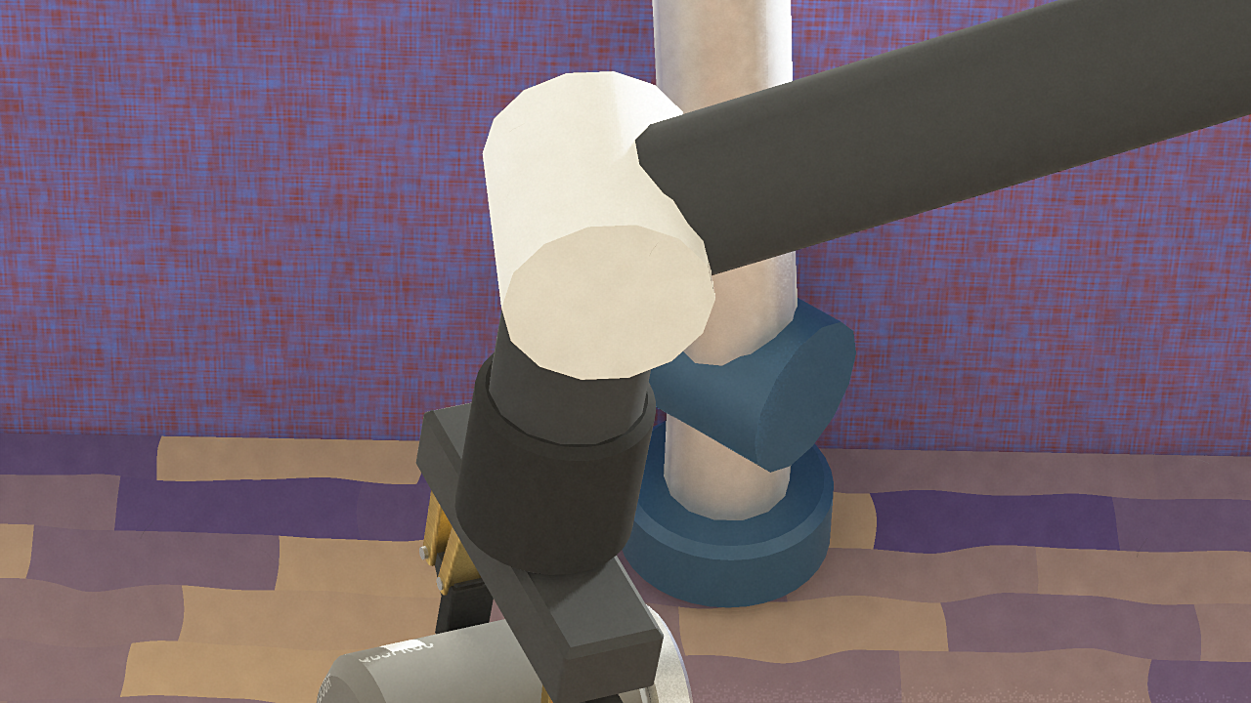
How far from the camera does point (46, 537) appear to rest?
2.277 meters

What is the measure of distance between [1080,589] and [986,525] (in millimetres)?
50

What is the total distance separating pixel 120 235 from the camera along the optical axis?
2247 mm

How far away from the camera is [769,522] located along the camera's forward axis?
224.5 centimetres

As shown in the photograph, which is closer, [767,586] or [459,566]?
[459,566]

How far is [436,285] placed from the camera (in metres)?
2.266

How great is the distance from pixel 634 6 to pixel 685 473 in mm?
195

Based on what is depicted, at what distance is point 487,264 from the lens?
2.258 meters

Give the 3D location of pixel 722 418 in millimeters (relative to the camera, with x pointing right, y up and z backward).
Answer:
(37, -26, -2189)

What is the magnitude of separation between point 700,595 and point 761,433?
95 millimetres

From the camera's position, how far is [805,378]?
219.5cm

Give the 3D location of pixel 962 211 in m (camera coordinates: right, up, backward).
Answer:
(0.133, 0.055, -2.238)

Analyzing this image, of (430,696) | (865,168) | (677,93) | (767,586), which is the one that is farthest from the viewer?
(767,586)

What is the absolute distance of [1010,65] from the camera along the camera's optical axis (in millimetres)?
1704

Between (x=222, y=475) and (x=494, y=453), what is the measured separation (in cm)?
53.5

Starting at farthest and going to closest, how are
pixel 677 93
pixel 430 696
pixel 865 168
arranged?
pixel 677 93 > pixel 430 696 > pixel 865 168

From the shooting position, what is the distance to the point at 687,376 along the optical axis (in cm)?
219.3

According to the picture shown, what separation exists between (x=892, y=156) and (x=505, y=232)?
0.394 feet

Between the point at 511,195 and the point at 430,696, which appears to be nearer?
the point at 511,195

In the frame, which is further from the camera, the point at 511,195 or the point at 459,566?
the point at 459,566

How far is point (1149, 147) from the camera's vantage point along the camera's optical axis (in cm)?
221.5

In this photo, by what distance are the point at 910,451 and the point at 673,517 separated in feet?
0.423

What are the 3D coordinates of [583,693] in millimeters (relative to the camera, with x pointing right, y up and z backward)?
(-13, -109, -1804)
